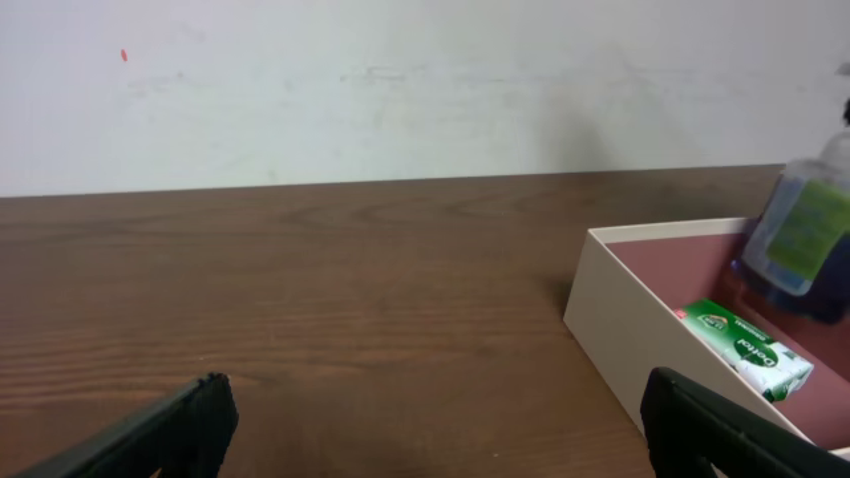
Q1. fingertips—the green soap packet at (772,367) distance?
A1. The fingertips are 30.3 cm from the green soap packet at (772,367).

